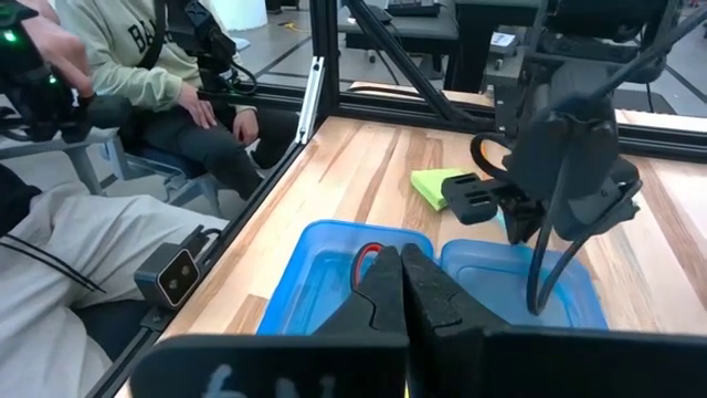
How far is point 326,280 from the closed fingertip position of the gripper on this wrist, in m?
0.280

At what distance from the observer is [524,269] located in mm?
378

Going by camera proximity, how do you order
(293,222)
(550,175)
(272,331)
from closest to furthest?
(550,175) < (272,331) < (293,222)

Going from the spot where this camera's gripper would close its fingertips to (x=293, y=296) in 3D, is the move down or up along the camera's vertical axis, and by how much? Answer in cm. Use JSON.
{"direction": "down", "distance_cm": 7.8}

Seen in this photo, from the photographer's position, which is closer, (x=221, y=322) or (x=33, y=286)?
(x=221, y=322)

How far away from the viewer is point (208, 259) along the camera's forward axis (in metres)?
0.396

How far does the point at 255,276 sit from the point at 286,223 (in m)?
0.086

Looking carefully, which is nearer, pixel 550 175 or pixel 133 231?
pixel 550 175

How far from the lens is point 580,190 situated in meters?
0.236

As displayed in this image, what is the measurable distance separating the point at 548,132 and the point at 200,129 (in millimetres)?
1042

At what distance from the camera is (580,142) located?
214 mm

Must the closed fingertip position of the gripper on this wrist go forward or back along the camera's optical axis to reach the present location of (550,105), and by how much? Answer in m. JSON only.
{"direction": "forward", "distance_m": 0.110}

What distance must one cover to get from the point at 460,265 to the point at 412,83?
1.167 ft

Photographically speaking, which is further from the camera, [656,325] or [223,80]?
[223,80]

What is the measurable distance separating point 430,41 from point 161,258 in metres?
0.837

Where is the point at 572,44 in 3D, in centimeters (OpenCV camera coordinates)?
(14.7, -10.6, 24.2)

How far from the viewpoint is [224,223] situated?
458 millimetres

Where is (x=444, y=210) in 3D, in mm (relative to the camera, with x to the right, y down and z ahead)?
(114, 13, 469)

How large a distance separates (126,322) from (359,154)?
53.7 cm

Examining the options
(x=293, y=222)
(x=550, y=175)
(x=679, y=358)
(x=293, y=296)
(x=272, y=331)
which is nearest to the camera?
(x=679, y=358)

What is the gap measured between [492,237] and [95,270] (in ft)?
2.317

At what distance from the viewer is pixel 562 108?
8.37 inches

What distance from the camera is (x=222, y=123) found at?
111.8 centimetres

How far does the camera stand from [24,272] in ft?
1.946

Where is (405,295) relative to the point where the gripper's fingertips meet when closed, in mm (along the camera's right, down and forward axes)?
(0, 3, -28)

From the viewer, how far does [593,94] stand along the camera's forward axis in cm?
20.2

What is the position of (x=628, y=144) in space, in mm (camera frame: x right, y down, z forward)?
(432, -90, 568)
